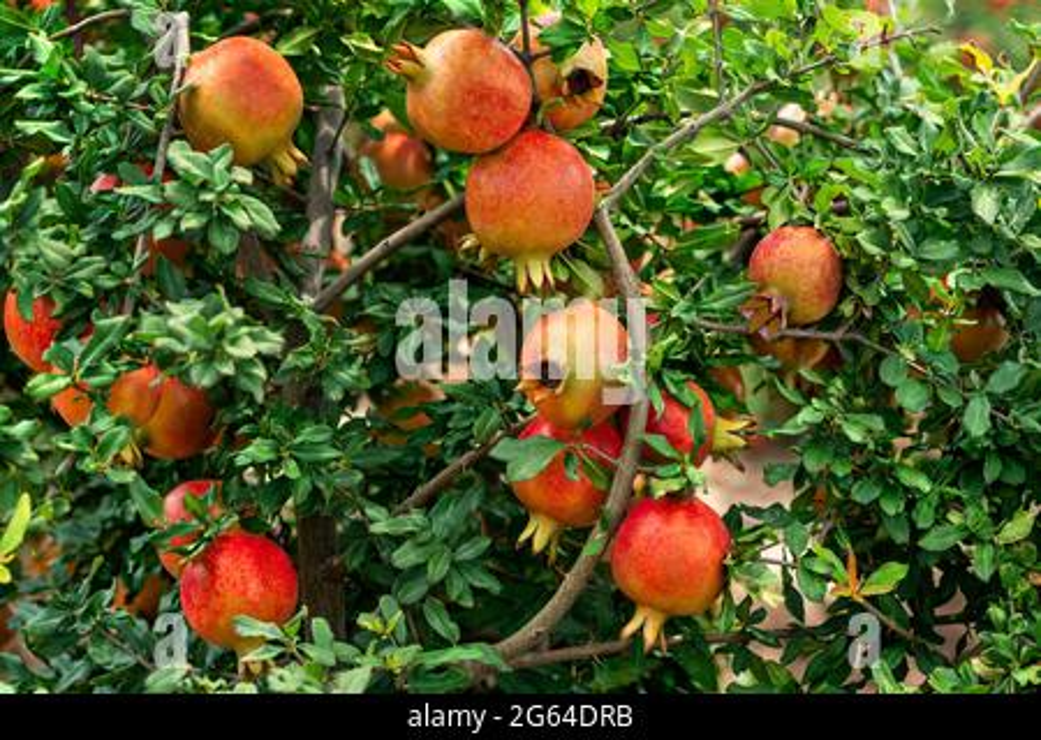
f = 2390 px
What is the distance between the thin twig @ (x=165, y=137) and the tree branch @ (x=621, y=472), measured point to point?
(A) 0.09 metres (B) 0.36 metres (C) 0.74 metres (D) 0.18 metres
B
How far are the green leaf @ (x=526, y=456) and the ripe pomegranate @ (x=530, y=202) from each other?
(A) 0.16 metres (B) 0.50 metres (C) 0.87 metres (D) 0.28 metres
A
What depth does the camera see the thin twig @ (x=165, y=137) at?
(A) 1.52 metres (B) 2.66 metres
A
How far back from the lens is the ripe pomegranate @ (x=530, y=202)?
(A) 2.14 metres (B) 1.08 metres (C) 1.52 metres (D) 0.77 metres
C
Could you estimate how far the tree branch @ (x=621, y=472) is from the camera?
(A) 1.06 metres (B) 0.73 metres (C) 1.53 metres (D) 0.50 metres
C
Quick sanity check: the green leaf @ (x=526, y=456) more than 0.7 metres out from the camera?
(A) No (B) Yes
B
What distance separates the spot at pixel (x=220, y=620) from the camera?
(A) 0.95 metres (B) 1.56 metres
B
So is the spot at pixel (x=96, y=130) further from the camera than 3.7 metres, would you say?
(A) Yes (B) No
B
